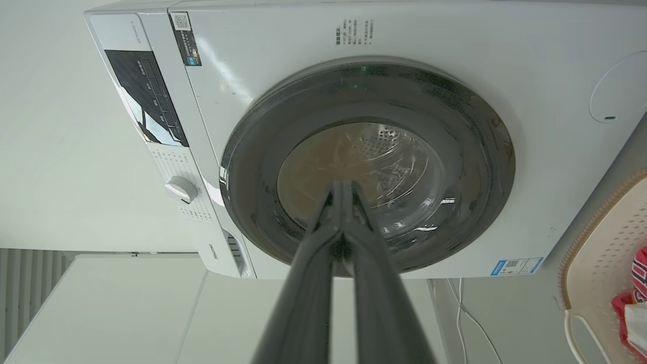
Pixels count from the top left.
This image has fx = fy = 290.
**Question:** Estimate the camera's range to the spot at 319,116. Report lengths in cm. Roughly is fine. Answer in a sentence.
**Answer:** The spot at 319,116 lies at roughly 40 cm from the camera.

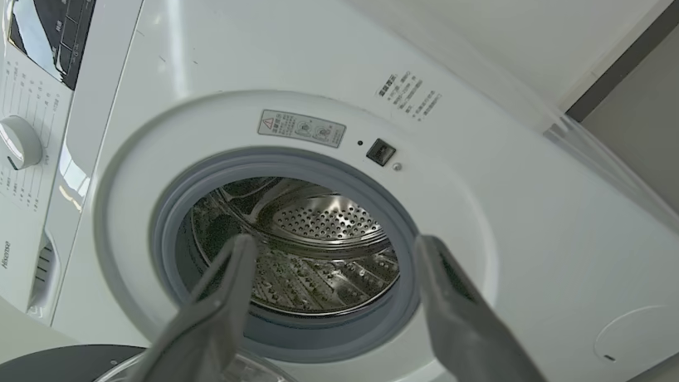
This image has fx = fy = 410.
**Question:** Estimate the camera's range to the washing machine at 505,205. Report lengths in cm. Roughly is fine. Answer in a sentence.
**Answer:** The washing machine at 505,205 lies at roughly 41 cm from the camera.

